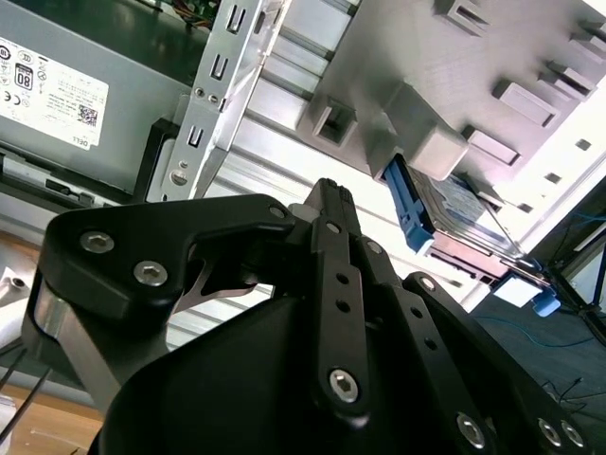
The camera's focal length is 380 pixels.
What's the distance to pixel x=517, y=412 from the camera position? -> 8.0 cm or so.
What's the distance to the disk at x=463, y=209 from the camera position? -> 29.5 cm or so.
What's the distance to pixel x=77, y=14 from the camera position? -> 20.7 cm or so.
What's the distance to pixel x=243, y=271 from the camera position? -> 11.2 cm or so.
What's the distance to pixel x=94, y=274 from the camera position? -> 6.9 cm or so.
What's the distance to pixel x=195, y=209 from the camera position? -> 9.9 cm or so.
